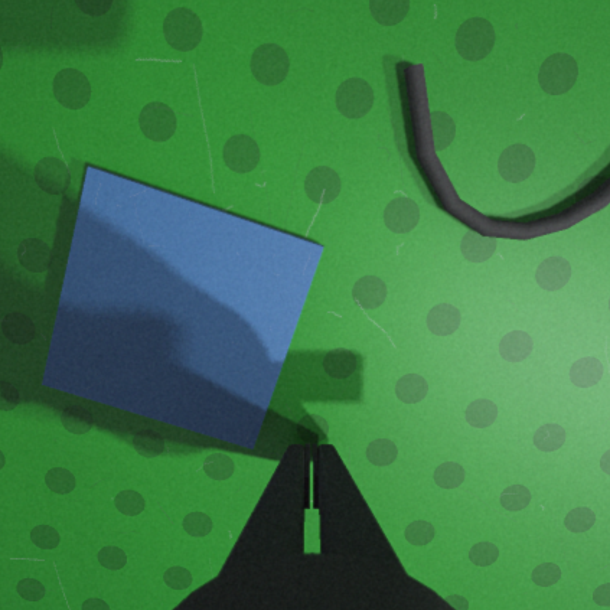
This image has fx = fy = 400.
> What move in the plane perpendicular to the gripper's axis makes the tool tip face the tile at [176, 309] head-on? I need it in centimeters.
4.4 cm left, then 5.5 cm up
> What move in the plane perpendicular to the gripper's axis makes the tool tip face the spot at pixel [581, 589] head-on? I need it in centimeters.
10.7 cm right, then 6.0 cm down
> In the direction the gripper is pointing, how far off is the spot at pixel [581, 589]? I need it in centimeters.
0.5 cm
